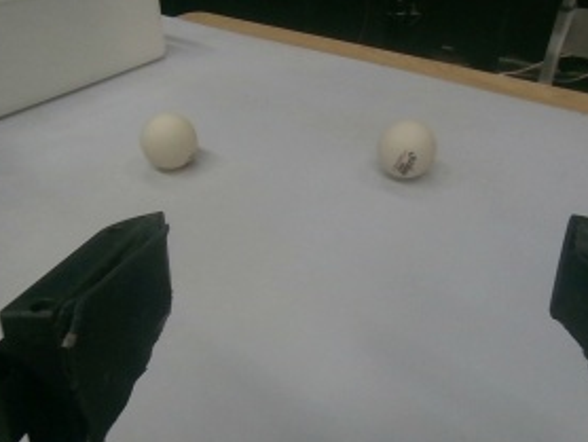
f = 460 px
open gripper how much for the small white ball @ (x=170, y=134)? -> about 0.039 m
